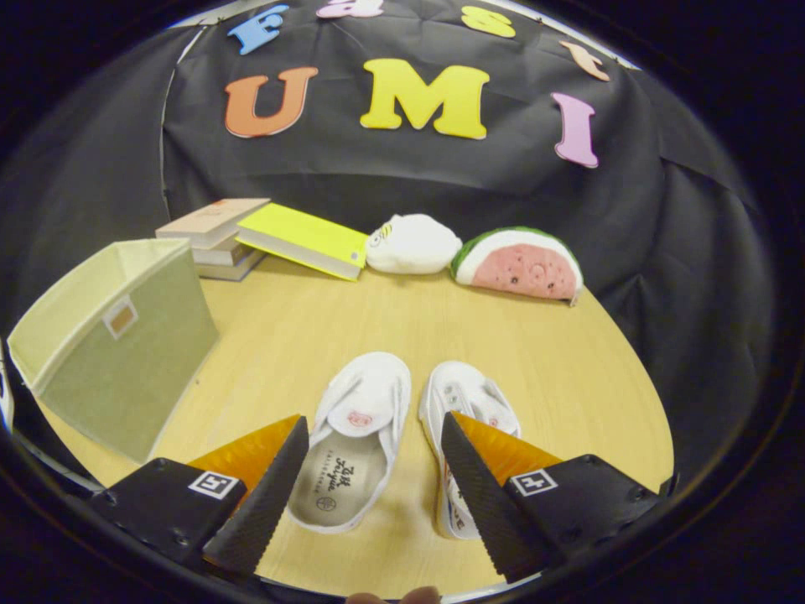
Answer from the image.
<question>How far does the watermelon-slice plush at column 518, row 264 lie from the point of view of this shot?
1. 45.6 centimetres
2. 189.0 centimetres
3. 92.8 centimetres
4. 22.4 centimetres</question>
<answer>1. 45.6 centimetres</answer>
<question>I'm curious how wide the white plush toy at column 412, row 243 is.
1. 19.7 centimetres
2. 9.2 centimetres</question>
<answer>1. 19.7 centimetres</answer>
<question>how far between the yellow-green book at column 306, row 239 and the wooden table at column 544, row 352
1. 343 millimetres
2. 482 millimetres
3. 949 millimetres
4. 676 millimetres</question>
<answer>2. 482 millimetres</answer>
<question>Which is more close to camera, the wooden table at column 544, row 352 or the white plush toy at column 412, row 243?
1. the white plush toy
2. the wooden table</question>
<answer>2. the wooden table</answer>
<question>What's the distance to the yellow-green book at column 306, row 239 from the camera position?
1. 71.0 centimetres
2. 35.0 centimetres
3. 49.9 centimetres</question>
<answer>3. 49.9 centimetres</answer>
